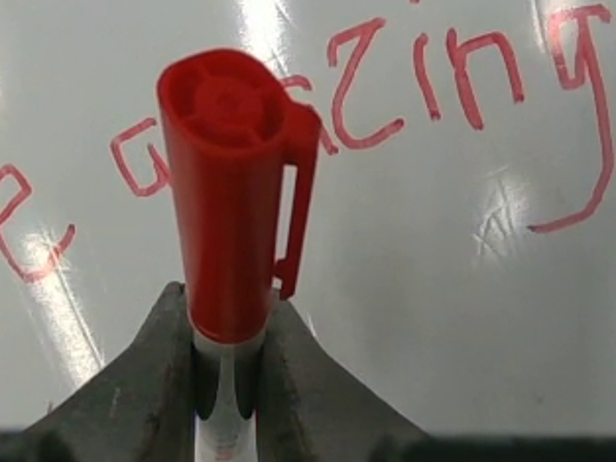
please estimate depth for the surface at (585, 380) Somewhere near 0.199 metres.
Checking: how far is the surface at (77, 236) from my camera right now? It's about 0.200 metres away.
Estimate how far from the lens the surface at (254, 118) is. Roughly 0.066 metres from the viewpoint.
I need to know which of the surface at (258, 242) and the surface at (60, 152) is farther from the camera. That's the surface at (60, 152).
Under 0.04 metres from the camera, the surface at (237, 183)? No.
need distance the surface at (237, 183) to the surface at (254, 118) Somewhere around 0.006 metres.
